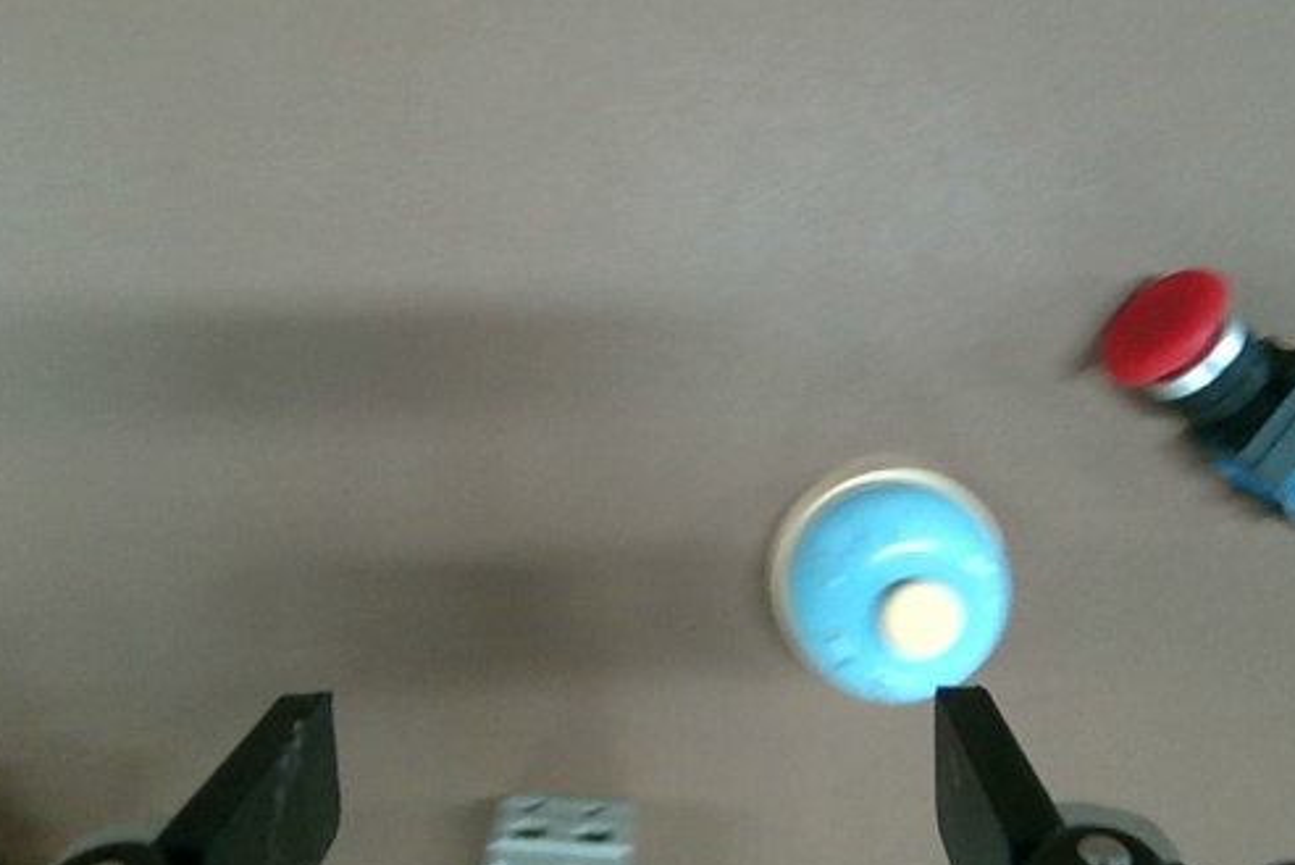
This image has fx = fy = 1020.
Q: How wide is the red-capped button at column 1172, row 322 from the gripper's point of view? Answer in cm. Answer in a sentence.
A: To fit around the red-capped button at column 1172, row 322, the fingers should spread 3.8 cm.
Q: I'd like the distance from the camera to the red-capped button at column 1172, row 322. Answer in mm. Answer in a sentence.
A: The camera is separated from the red-capped button at column 1172, row 322 by 266 mm.
